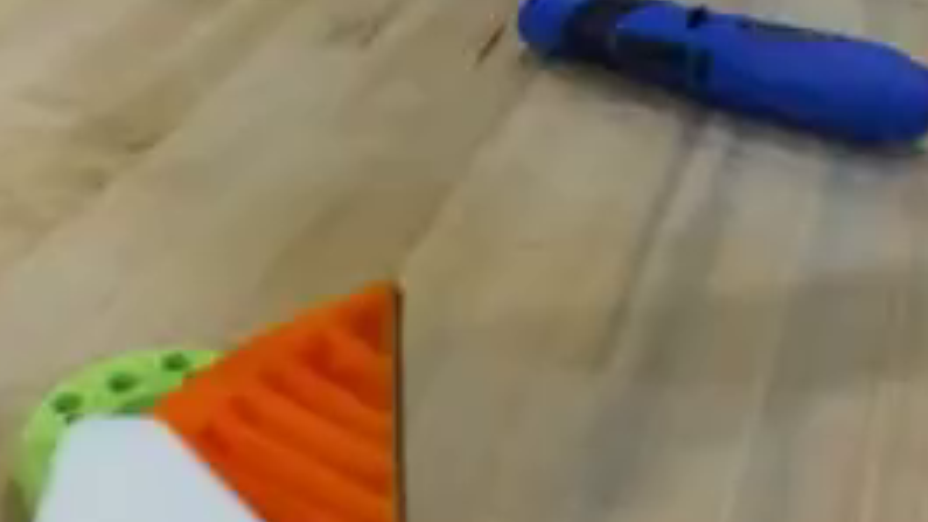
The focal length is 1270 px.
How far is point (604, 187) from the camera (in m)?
0.562
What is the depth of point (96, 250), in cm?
50.7
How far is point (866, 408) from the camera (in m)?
0.445
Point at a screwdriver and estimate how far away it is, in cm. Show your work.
Pixel: (831, 82)
Edge pixels: (739, 110), (761, 22)
Apparent size = √((761 − 739)² + (110 − 22)²) = 91 px
True size ≈ 4.2 cm
Distance from the camera = focal length × true size / apparent size = 1270 × 4.2 / 91 = 58.6 cm
